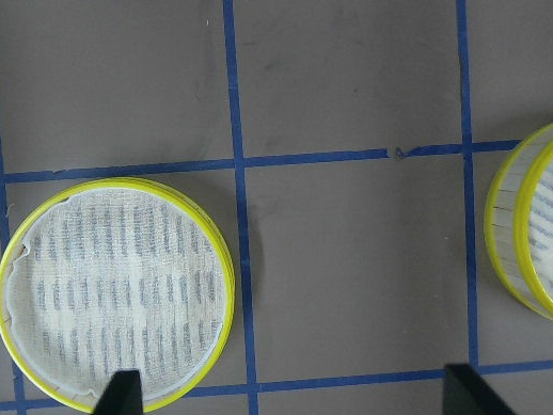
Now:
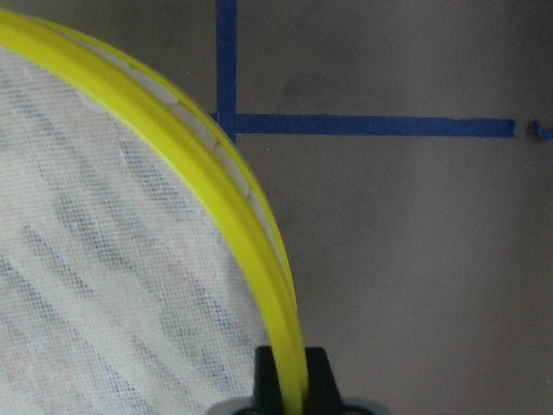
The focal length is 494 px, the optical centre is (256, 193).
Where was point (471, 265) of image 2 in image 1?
[377, 228]
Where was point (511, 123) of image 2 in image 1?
[385, 150]
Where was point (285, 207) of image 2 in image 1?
[273, 203]
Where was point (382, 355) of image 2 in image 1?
[336, 284]
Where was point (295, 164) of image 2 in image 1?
[275, 181]
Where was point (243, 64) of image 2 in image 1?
[245, 133]
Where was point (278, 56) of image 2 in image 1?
[261, 128]
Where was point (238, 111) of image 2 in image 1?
[245, 156]
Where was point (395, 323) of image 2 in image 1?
[340, 264]
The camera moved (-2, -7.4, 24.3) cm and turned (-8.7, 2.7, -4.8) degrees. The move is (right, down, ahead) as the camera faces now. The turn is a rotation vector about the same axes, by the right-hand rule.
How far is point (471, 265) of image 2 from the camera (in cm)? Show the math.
Same point in image 1: (377, 228)
Lens distortion: small
Corrected for the turn = (377, 228) rotated by (8.7, -2.7, 4.8) degrees = (352, 162)
Parallax in x = 352 - 471 = -119 px
Pixels from centre = 352 - 256 = 96 px
Depth = (focal length * move right - pixels from centre * move ahead) / parallax = (494 * (-2) - 96 * 24.3) / (-119) = (-988 - 2332.8) / (-119) = -3320.8 / (-119) = 27.9 cm
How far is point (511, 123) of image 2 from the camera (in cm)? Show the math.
Same point in image 1: (385, 150)
Lens distortion: small
Corrected for the turn = (385, 150) rotated by (8.7, -2.7, 4.8) degrees = (369, 84)
Parallax in x = 369 - 511 = -142 px
Pixels from centre = 369 - 256 = 113 px
Depth = (focal length * move right - pixels from centre * move ahead) / parallax = (494 * (-2) - 113 * 24.3) / (-142) = (-988 - 2745.9) / (-142) = -3733.9 / (-142) = 26.3 cm
